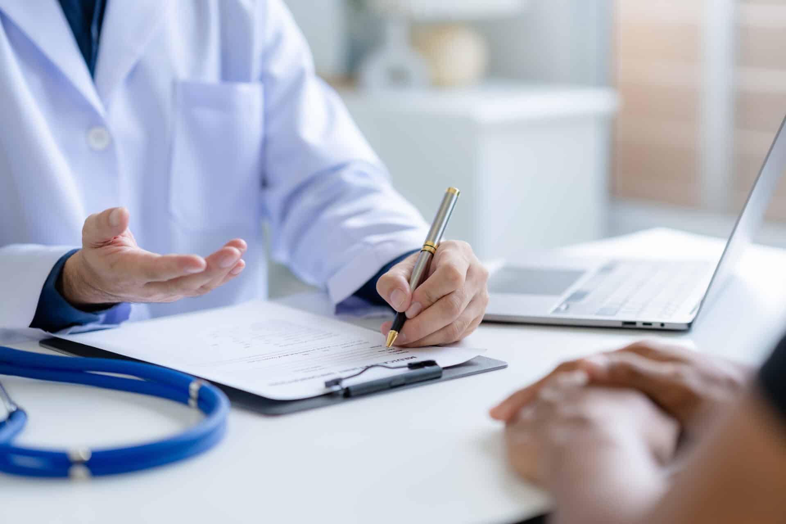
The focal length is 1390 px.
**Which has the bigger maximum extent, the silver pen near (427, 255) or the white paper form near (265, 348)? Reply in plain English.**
Comparing the silver pen near (427, 255) with the white paper form near (265, 348) by longest dimension, the larger is the white paper form.

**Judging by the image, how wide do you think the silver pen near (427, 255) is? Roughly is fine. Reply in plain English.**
The silver pen near (427, 255) is approximately 1 cm in width.

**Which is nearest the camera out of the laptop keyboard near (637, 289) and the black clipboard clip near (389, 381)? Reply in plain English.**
For the laptop keyboard near (637, 289) versus the black clipboard clip near (389, 381), closer to the camera is the black clipboard clip.

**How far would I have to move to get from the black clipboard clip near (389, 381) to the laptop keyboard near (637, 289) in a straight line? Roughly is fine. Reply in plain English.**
The 3D distance between the black clipboard clip near (389, 381) and the laptop keyboard near (637, 289) comes to 35 cm.

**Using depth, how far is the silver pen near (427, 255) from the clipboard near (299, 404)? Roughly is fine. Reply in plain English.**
Going straight from the silver pen near (427, 255) to the clipboard near (299, 404) covers 22 cm.

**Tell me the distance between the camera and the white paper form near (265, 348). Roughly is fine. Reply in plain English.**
The z-distance from the camera to the white paper form near (265, 348) is 109 cm.

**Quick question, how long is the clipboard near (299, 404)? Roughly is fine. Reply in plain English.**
The real-world length of the clipboard near (299, 404) comes to approximately 34 cm.

